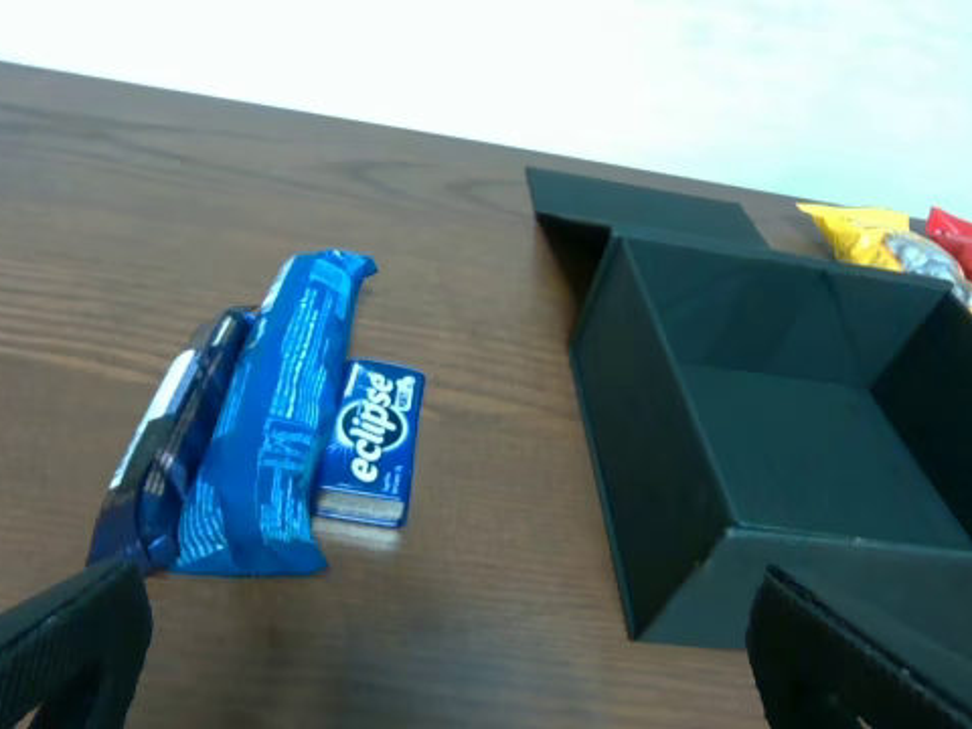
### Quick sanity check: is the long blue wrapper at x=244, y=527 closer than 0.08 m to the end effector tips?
No

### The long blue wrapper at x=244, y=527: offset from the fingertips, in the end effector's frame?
Left 0.070 m, then down 0.082 m, then forward 0.113 m

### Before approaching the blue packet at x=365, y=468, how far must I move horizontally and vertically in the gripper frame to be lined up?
Left 0.032 m, then down 0.085 m

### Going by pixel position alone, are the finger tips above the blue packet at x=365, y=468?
No

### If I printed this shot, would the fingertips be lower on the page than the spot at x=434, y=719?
No

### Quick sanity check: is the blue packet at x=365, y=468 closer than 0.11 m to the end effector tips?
No

